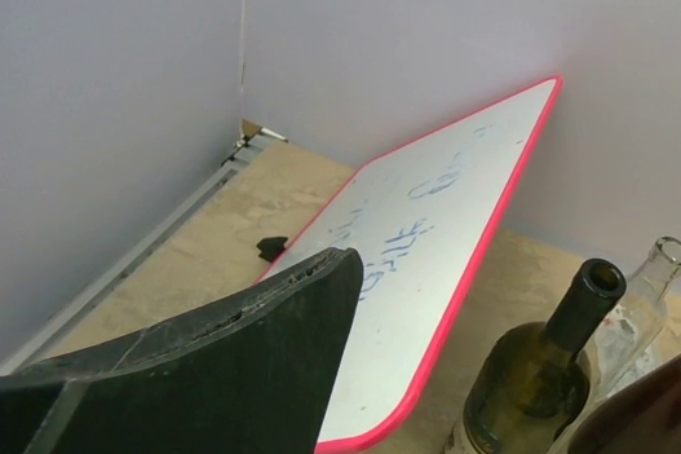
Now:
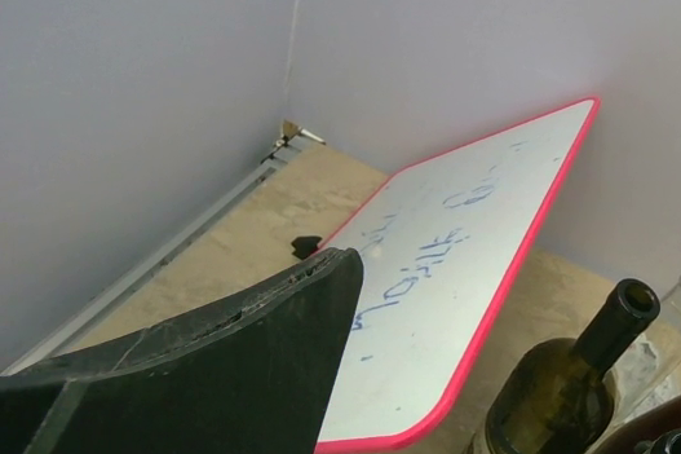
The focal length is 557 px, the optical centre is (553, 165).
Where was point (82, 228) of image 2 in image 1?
[28, 246]
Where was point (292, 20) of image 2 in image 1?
[240, 15]
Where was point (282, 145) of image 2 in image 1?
[242, 145]
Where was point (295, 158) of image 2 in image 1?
[256, 158]
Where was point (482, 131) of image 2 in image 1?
[446, 118]
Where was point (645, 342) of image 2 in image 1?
[622, 318]
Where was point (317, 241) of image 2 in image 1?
[283, 241]
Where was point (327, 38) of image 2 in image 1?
[279, 32]
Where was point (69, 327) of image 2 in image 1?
[25, 350]
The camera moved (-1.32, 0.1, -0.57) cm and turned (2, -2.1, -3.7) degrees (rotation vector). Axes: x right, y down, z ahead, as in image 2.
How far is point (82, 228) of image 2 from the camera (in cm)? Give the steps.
In image 1: (28, 246)
Lens distortion: too large to triangulate
Estimated depth ≈ 46.3 cm
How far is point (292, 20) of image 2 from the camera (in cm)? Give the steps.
In image 1: (240, 15)
Lens distortion: small
With the camera's turn undone = (240, 15) rotated by (-2, 2.1, 3.7) degrees = (278, 20)
Parallax in x = 278 - 292 = -14 px
Pixels from centre = 278 - 553 = -275 px
Depth = (focal length × move right - pixels from centre × move ahead) / parallax = (557 × (-1.32) - (-275) × (-0.57)) / (-14) = (-735.24 - 156.75) / (-14) = -891.99 / (-14) = 63.7 cm
